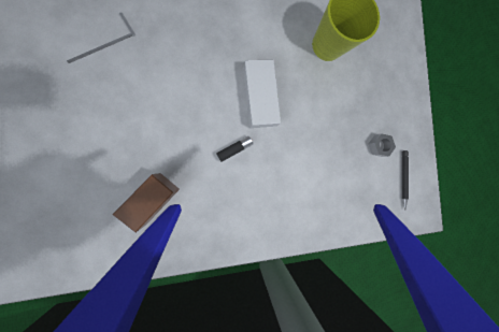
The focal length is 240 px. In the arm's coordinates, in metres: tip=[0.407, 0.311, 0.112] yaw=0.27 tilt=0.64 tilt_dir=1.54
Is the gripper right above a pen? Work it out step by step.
Pen: at (404, 177)
Spot straight below the gripper: (245, 181)
Gap right in the image ≈ 0.250 m
Gap up in the image ≈ 0.001 m
Image right, in the arm's axes = (cos(yaw), sin(yaw)) = (cos(0.27), sin(0.27)) = (0.964, 0.267)
Image up, in the arm's axes = (-sin(yaw), cos(yaw)) = (-0.267, 0.964)
Move = gap right · image right + gap up · image up = 0.250 · (0.964, 0.267) + 0.001 · (-0.267, 0.964) = (0.241, 0.068) m
Target = tip + move = (0.407, 0.311) + (0.241, 0.068) = (0.648, 0.379) m
Length of the move = √(0.241² + 0.068²) = 0.250 m
Lined up (within 0.02 m)? 0.250 ≥ 0.02, so no
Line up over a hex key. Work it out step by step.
Hex key: at (107, 44)
Spot straight below the gripper: (245, 181)
Gap right in the image ≈ -0.172 m
Gap up in the image ≈ 0.175 m
Image right, in the arm's axes = (cos(yaw), sin(yaw)) = (cos(0.27), sin(0.27)) = (0.964, 0.267)
Image up, in the arm's axes = (-sin(yaw), cos(yaw)) = (-0.267, 0.964)
Move = gap right · image right + gap up · image up = -0.172 · (0.964, 0.267) + 0.175 · (-0.267, 0.964) = (-0.213, 0.123) m
Target = tip + move = (0.407, 0.311) + (-0.213, 0.123) = (0.194, 0.434) m
Length of the move = √((-0.213)² + 0.123²) = 0.246 m
Already lined up (within 0.02 m)? 0.246 ≥ 0.02, so no
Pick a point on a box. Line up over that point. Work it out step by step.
Box: at (262, 94)
Spot straight below the gripper: (245, 181)
Gap right in the image ≈ 0.020 m
Gap up in the image ≈ 0.116 m
Image right, in the arm's axes = (cos(yaw), sin(yaw)) = (cos(0.27), sin(0.27)) = (0.964, 0.267)
Image up, in the arm's axes = (-sin(yaw), cos(yaw)) = (-0.267, 0.964)
Move = gap right · image right + gap up · image up = 0.020 · (0.964, 0.267) + 0.116 · (-0.267, 0.964) = (-0.012, 0.117) m
Target = tip + move = (0.407, 0.311) + (-0.012, 0.117) = (0.395, 0.428) m
Length of the move = √((-0.012)² + 0.117²) = 0.118 m
Already lined up (within 0.02 m)? 0.118 ≥ 0.02, so no
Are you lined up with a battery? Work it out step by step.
Battery: at (235, 148)
Spot straight below the gripper: (245, 181)
Gap right in the image ≈ -0.015 m
Gap up in the image ≈ 0.045 m
Image right, in the arm's axes = (cos(yaw), sin(yaw)) = (cos(0.27), sin(0.27)) = (0.964, 0.267)
Image up, in the arm's axes = (-sin(yaw), cos(yaw)) = (-0.267, 0.964)
Move = gap right · image right + gap up · image up = -0.015 · (0.964, 0.267) + 0.045 · (-0.267, 0.964) = (-0.026, 0.039) m
Target = tip + move = (0.407, 0.311) + (-0.026, 0.039) = (0.381, 0.350) m
Length of the move = √((-0.026)² + 0.039²) = 0.047 m
Lined up (within 0.02 m)? 0.047 ≥ 0.02, so no
